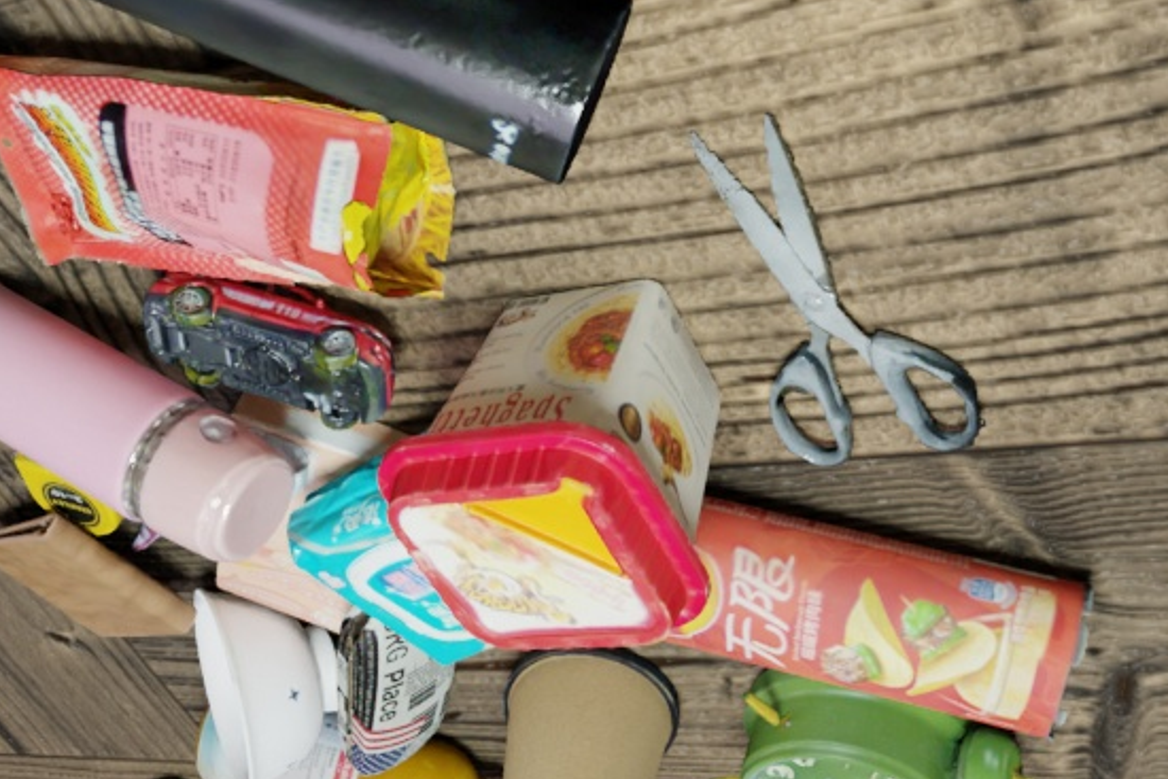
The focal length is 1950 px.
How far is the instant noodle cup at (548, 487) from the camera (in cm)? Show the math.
Edge pixels: (548, 296), (548, 651)
Actual size ≈ 14.5 cm
Size in pixels = 651 - 296 = 355 px
Distance = focal length · actual size / size in pixels = 1950 · 14.5 / 355 = 79.6 cm
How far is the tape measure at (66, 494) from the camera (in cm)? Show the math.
Edge pixels: (13, 458), (123, 525)
Actual size ≈ 6.9 cm
Size in pixels = √((123 - 13)² + (525 - 458)²) = 129 px
Distance = focal length · actual size / size in pixels = 1950 · 6.9 / 129 = 104.3 cm
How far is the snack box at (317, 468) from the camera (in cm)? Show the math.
Edge pixels: (317, 415), (267, 609)
Actual size ≈ 10.1 cm
Size in pixels = √((317 - 267)² + (609 - 415)²) = 200 px
Distance = focal length · actual size / size in pixels = 1950 · 10.1 / 200 = 98.5 cm
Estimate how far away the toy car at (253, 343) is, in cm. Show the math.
Edge pixels: (143, 307), (393, 380)
Actual size ≈ 11.6 cm
Size in pixels = √((393 - 143)² + (380 - 307)²) = 260 px
Distance = focal length · actual size / size in pixels = 1950 · 11.6 / 260 = 87.0 cm
